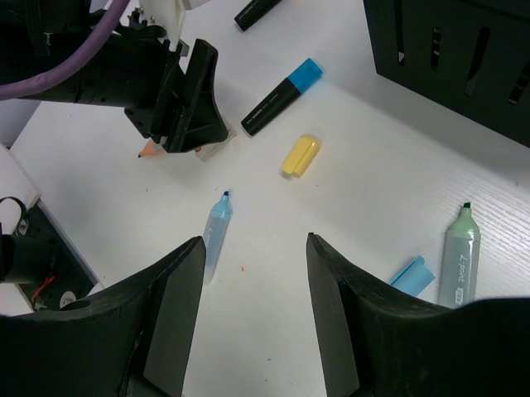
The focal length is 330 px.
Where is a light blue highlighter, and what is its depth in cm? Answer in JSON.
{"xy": [214, 236], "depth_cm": 35.2}
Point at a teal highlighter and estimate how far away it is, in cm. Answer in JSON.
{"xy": [460, 252], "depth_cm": 25.8}
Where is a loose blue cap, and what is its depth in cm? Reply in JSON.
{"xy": [411, 275], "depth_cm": 26.1}
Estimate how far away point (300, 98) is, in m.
0.364
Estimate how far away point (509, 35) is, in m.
0.186
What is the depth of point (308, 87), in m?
0.359
